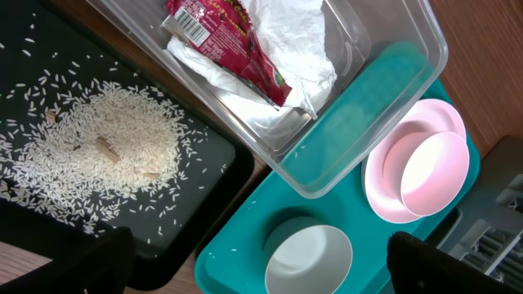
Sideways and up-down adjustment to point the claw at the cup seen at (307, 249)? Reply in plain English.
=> In its own frame, the gripper should go toward the cup seen at (307, 249) by 0.063 m right and 0.218 m down.
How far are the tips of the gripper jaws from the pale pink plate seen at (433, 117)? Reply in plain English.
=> From the fingertips, the distance to the pale pink plate seen at (433, 117) comes to 0.379 m.
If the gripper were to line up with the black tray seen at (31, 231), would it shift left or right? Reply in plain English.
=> Aligning the TCP with the black tray seen at (31, 231) requires a shift to the left.
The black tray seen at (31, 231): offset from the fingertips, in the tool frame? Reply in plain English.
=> The fingertips will meet the black tray seen at (31, 231) after a gripper-frame move of 0.224 m left, 0.113 m down and 0.122 m forward.
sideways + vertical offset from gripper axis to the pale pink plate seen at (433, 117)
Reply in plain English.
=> In the end effector's frame, pointing the fingers straight at the pale pink plate seen at (433, 117) calls for a shift of 0.243 m right and 0.053 m down.
